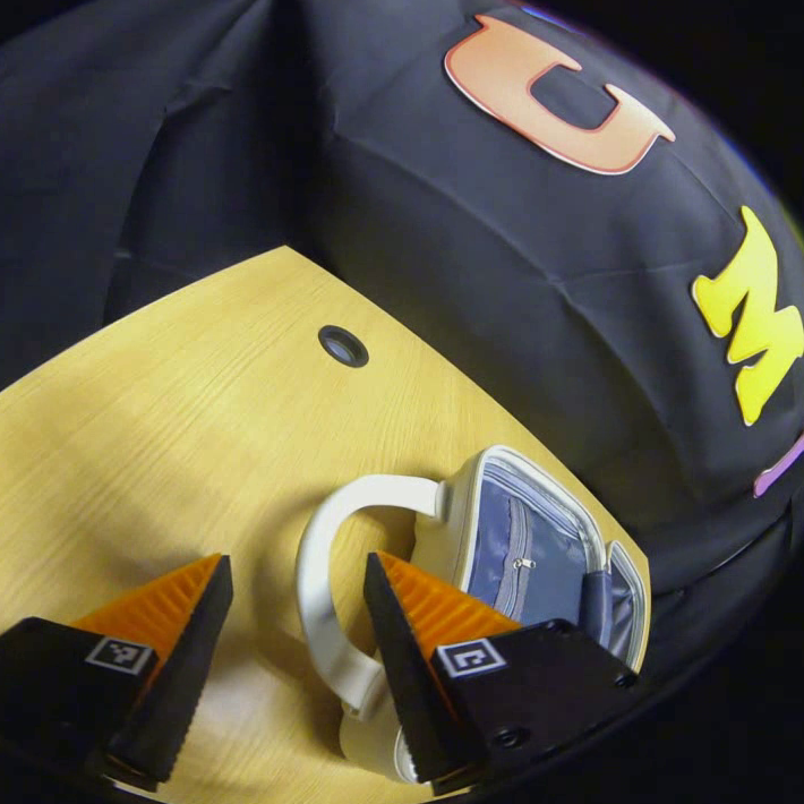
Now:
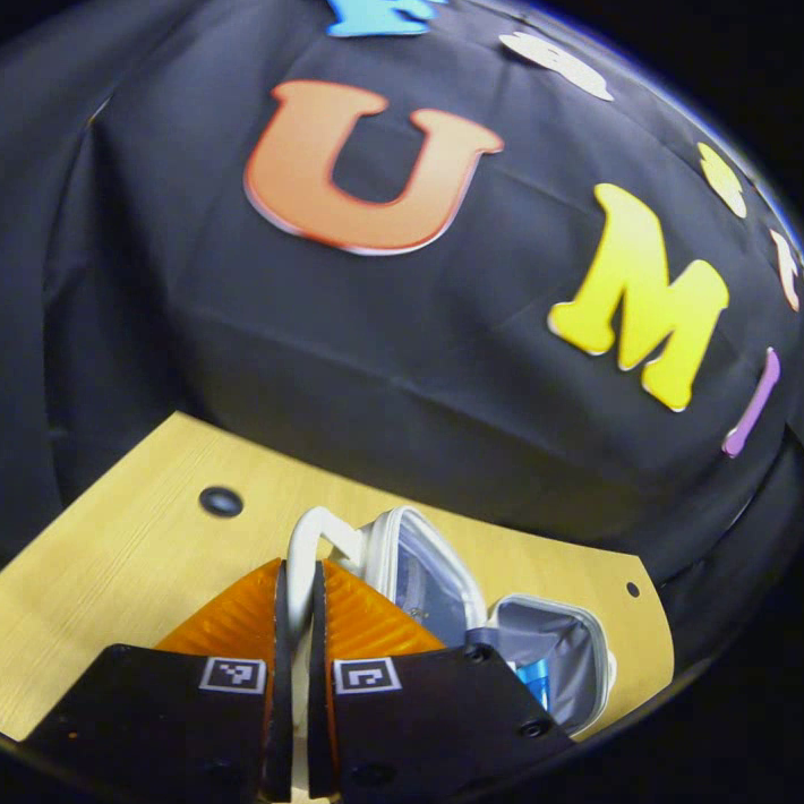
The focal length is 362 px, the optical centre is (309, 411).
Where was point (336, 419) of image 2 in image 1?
[478, 301]
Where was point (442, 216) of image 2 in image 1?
[627, 161]
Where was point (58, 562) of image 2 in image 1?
[113, 374]
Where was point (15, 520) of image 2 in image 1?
[38, 358]
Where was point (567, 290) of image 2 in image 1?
[711, 269]
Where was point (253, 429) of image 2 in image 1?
[378, 289]
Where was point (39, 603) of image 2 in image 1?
[61, 434]
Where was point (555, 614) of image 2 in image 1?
[622, 580]
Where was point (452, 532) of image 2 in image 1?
[541, 462]
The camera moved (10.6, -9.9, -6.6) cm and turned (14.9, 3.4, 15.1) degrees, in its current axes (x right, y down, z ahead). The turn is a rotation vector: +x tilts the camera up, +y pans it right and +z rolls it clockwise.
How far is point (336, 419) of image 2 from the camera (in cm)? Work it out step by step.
In image 1: (478, 301)
Lens distortion: too large to triangulate
Depth by eye ≈ 47.8 cm
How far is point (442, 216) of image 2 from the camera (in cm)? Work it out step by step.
In image 1: (627, 161)
Lens distortion: too large to triangulate
Depth by eye ≈ 35.5 cm
